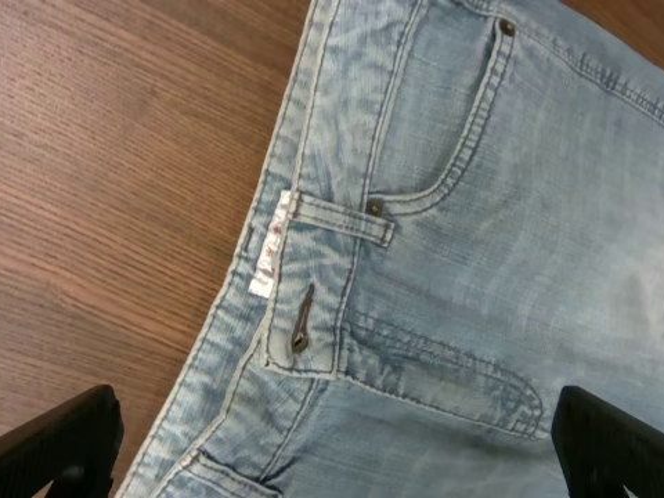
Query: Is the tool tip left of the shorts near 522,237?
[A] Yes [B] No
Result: [A] Yes
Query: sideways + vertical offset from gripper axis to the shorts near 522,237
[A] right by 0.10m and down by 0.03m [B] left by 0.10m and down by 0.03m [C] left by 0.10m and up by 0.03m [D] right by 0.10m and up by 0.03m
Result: [A] right by 0.10m and down by 0.03m
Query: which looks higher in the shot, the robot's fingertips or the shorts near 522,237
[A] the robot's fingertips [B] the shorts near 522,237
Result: [B] the shorts near 522,237
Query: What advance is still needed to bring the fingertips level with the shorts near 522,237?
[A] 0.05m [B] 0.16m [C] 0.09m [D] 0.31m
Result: [B] 0.16m
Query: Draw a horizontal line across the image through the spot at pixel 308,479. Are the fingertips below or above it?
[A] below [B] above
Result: [B] above
